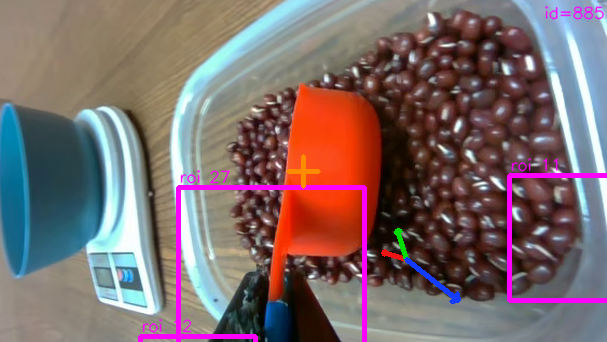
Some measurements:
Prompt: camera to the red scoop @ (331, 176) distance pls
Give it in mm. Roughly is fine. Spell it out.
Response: one hundred seven millimetres

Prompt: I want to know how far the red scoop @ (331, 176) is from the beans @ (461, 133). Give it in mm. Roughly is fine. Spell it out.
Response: forty-four millimetres

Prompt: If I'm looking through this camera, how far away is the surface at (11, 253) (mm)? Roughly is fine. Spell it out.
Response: three hundred forty-six millimetres

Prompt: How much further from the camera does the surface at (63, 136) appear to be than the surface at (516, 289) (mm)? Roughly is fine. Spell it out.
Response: two hundred one millimetres

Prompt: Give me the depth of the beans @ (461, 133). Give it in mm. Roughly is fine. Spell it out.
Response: one hundred thirteen millimetres

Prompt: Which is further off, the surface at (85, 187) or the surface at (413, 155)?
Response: the surface at (85, 187)

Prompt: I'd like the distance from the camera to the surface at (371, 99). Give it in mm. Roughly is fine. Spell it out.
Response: one hundred thirty-six millimetres

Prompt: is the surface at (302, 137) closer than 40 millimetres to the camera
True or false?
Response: false

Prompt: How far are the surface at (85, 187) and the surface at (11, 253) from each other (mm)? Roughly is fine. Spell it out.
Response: one hundred twenty-nine millimetres

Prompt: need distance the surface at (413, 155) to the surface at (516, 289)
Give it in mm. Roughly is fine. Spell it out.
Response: fifty-one millimetres

